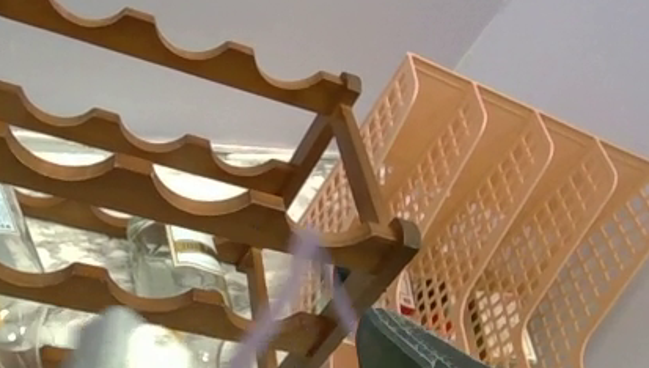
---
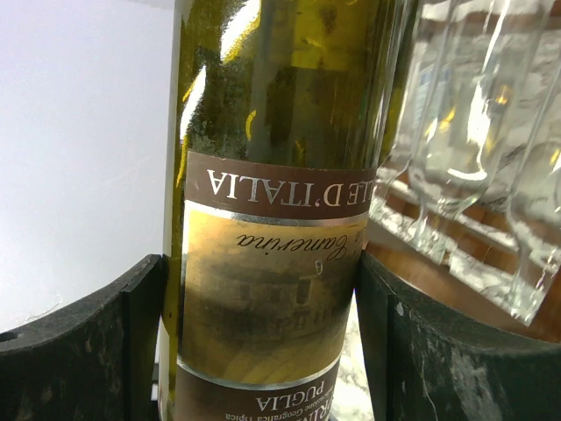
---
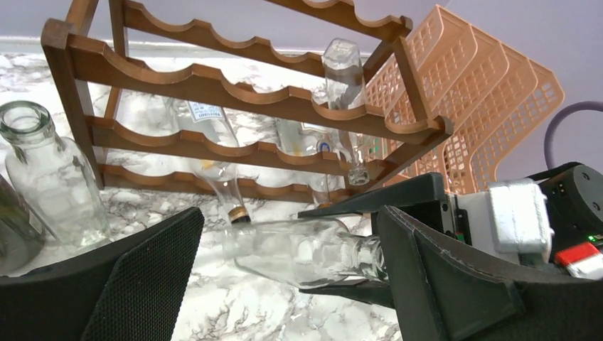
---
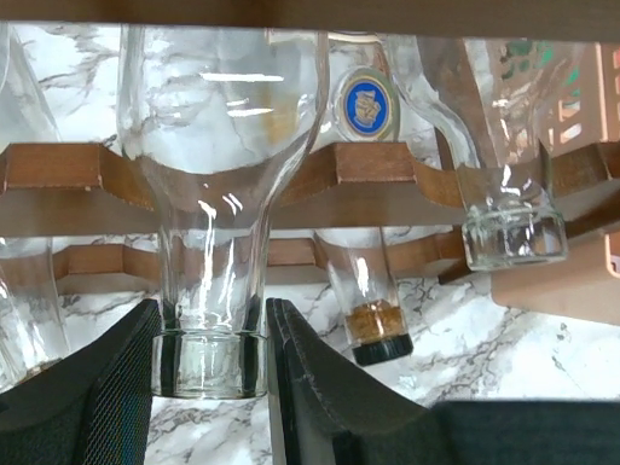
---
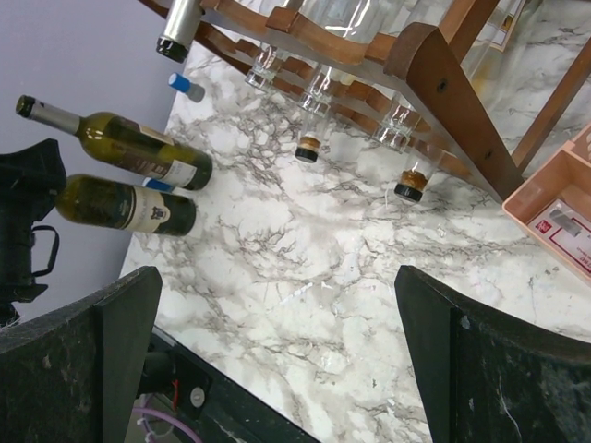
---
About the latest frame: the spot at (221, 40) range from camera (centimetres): 53
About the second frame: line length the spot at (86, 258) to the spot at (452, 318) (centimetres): 76
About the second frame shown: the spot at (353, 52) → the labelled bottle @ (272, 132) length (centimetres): 3
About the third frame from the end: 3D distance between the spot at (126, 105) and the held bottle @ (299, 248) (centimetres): 44
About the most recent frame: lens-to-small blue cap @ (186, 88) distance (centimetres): 74
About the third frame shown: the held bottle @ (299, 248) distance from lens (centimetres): 24
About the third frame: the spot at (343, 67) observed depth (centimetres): 55
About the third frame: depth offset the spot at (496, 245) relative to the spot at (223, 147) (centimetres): -22
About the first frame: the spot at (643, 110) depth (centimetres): 90
